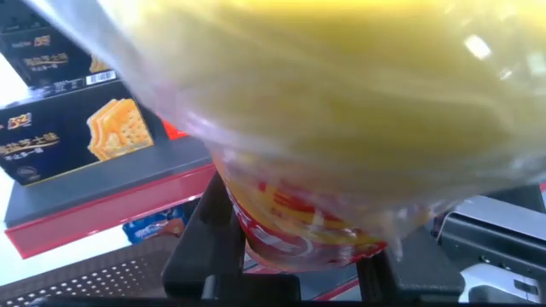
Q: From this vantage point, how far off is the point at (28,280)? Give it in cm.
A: About 29.5 centimeters.
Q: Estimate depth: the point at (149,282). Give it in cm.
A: About 35.0 centimeters.
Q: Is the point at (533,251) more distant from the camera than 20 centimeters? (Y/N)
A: Y.
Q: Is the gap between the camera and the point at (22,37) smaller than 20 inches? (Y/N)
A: Y.
